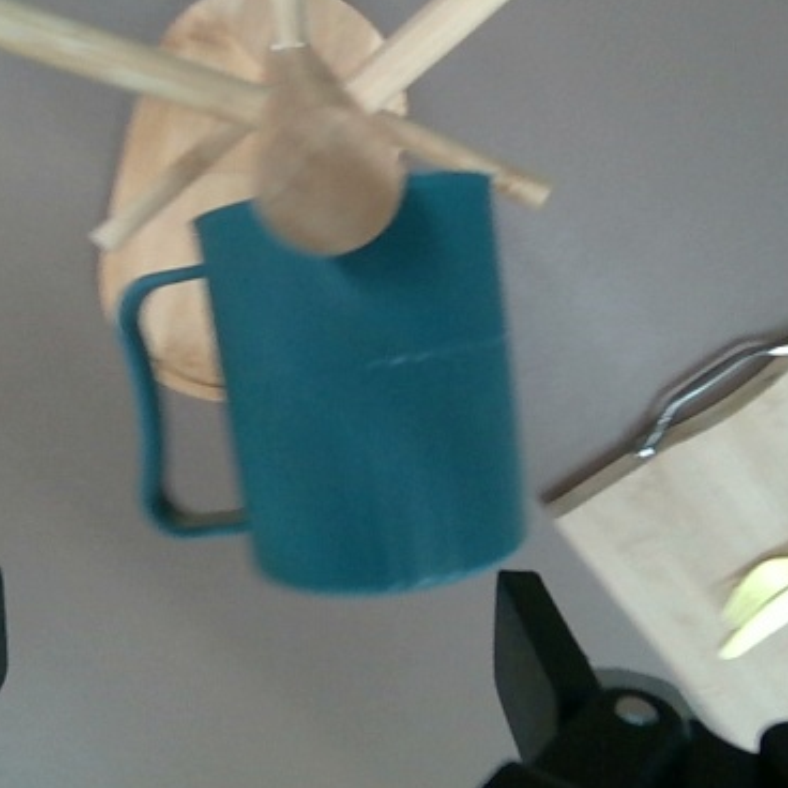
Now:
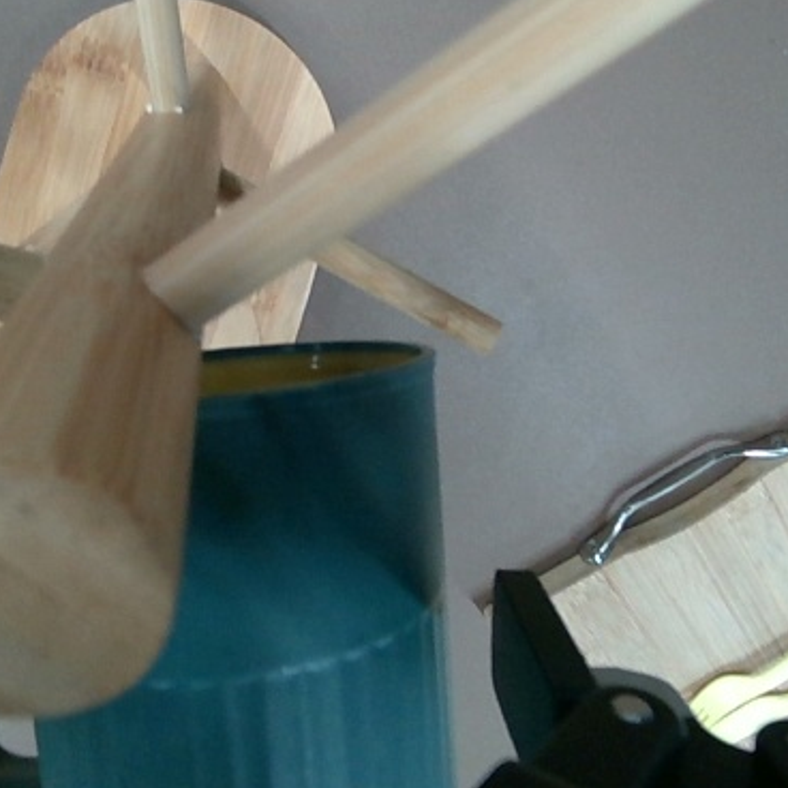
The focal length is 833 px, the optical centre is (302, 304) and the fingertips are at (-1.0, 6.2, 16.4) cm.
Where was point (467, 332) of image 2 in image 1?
[524, 193]
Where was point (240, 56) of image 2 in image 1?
[322, 25]
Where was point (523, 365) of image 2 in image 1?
[570, 279]
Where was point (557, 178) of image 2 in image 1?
[592, 113]
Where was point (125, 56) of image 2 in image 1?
[229, 30]
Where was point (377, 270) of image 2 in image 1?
[454, 151]
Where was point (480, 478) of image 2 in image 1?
[539, 385]
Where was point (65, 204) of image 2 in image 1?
[181, 151]
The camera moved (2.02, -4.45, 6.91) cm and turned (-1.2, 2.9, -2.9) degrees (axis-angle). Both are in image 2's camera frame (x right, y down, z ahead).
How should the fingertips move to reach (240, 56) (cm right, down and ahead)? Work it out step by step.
In image 1: (322, 25)
Lens distortion: small
With the camera's turn undone = (322, 25) rotated by (1.2, -2.9, 2.9) degrees = (294, 6)
Disparity in x = 294 - 240 = 54 px
Pixels from centre = 294 - 302 = -8 px
Depth = (focal length × move right - pixels from centre × move ahead) / disparity = (833 × 2.02 - (-8) × 6.91) / 54 = (1682.66 - (-55.28)) / 54 = 1737.94 / 54 = 32.2 cm
Right of the camera = (x - centre x) × depth / focal length = (240 - 302) × 32.2 / 833 = -2.4 cm
Down from the camera = (y - centre y) × depth / focal length = (56 - 304) × 32.2 / 833 = -9.6 cm
From the fingertips = (right, down, depth) - fingertips = (-2.4, -9.6, 32.2) - (-1.0, 6.2, 16.4) = (-1.4, -15.8, 15.8) cm
Between the fingers? no
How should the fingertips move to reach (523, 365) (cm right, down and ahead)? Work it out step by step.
In image 1: (570, 279)
Lens distortion: small
With the camera's turn undone = (570, 279) rotated by (1.2, -2.9, 2.9) degrees = (526, 274)
Disparity in y = 274 - 365 = -91 px
Pixels from centre = 274 - 304 = -30 px
Depth = (focal length × move down - pixels from centre × move ahead) / disparity = (833 × (-4.45) - (-30) × 6.91) / (-91) = (-3706.85 - (-207.3)) / (-91) = -3499.55 / (-91) = 38.5 cm
Right of the camera = (x - centre x) × depth / focal length = (523 - 302) × 38.5 / 833 = 10.2 cm
Down from the camera = (y - centre y) × depth / focal length = (365 - 304) × 38.5 / 833 = 2.8 cm
From the fingertips = (right, down, depth) - fingertips = (10.2, 2.8, 38.5) - (-1.0, 6.2, 16.4) = (11.2, -3.4, 22.1) cm
Between the fingers? no
